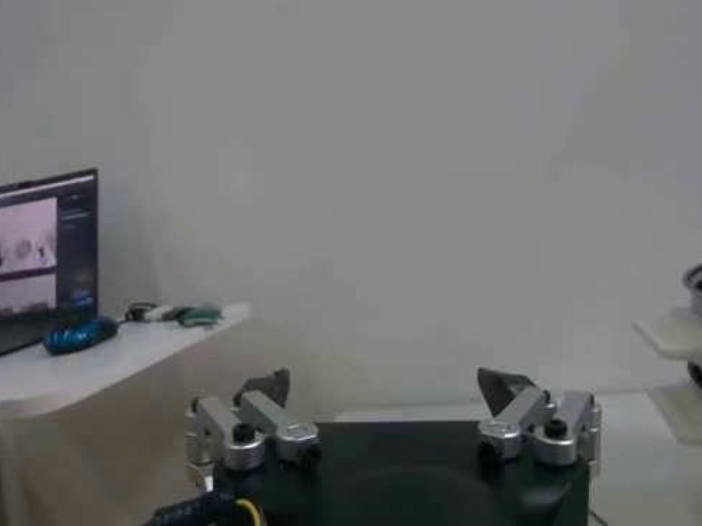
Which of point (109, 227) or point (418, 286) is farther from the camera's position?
point (109, 227)

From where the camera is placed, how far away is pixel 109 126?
0.854 meters

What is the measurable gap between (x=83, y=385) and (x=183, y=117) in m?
0.547

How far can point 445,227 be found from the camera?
71.2 cm

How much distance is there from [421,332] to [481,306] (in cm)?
10.2

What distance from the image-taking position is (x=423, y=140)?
705mm

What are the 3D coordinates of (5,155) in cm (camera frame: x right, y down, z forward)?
(-67.7, -21.1, 92.6)

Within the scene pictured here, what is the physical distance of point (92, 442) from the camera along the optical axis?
3.127ft

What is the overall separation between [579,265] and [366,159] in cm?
35.2

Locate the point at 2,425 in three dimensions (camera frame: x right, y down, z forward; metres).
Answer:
(-0.754, 0.351, 1.017)

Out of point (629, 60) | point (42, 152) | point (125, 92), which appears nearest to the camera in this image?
point (629, 60)

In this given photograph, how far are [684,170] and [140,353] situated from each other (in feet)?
2.309

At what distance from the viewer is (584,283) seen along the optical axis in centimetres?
66.7

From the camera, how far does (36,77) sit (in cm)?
88.5

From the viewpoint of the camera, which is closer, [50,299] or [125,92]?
[50,299]

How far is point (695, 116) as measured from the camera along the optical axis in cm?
60.3

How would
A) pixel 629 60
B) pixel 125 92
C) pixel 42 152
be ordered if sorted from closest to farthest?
1. pixel 629 60
2. pixel 125 92
3. pixel 42 152

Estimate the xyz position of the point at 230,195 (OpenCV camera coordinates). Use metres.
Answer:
(-0.203, -0.115, 0.803)

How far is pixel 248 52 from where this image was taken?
30.20 inches

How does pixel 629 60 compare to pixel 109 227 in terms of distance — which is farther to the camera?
pixel 109 227

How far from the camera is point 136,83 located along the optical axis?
2.720ft

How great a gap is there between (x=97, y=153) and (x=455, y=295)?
27.13 inches

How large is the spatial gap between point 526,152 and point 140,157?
25.64 inches
